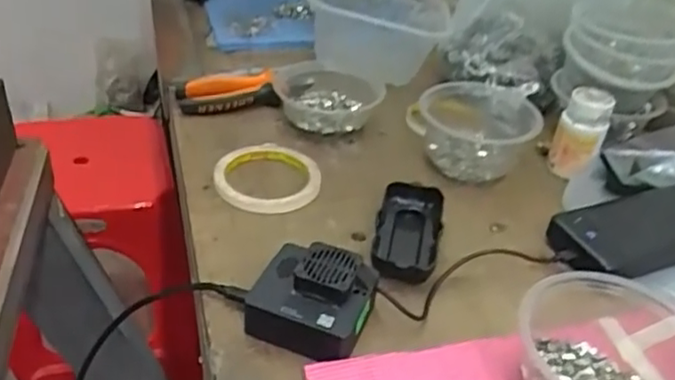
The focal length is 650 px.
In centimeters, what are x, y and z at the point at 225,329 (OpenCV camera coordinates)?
(-8.0, 9.9, 45.7)

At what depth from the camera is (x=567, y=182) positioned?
631 millimetres

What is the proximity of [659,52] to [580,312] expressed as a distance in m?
0.315

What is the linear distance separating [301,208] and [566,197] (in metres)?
0.253

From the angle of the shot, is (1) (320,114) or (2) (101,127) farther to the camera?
(2) (101,127)

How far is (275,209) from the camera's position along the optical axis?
567 millimetres

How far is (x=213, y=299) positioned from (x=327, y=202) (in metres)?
0.150

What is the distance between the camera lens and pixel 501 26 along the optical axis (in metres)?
0.763

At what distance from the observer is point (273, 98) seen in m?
0.687

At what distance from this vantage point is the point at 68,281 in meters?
0.789

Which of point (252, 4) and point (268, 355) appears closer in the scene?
point (268, 355)

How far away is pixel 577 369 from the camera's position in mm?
421

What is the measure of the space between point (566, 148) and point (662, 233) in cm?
13.0

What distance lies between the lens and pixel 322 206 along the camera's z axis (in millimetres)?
574

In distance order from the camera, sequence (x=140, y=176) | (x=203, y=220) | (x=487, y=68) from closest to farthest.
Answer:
(x=203, y=220), (x=487, y=68), (x=140, y=176)

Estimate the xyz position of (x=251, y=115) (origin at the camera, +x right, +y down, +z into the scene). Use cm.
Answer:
(-9.2, -7.9, 68.8)

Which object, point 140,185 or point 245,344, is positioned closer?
point 245,344

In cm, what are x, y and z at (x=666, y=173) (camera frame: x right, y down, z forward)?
(30.5, -1.5, 61.1)

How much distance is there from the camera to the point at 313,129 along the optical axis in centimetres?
65.9

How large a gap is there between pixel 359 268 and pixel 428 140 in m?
0.242

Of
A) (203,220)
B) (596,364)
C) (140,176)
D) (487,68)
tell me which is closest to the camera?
(596,364)

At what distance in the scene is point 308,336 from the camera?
43.3cm

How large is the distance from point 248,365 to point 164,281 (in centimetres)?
65.5
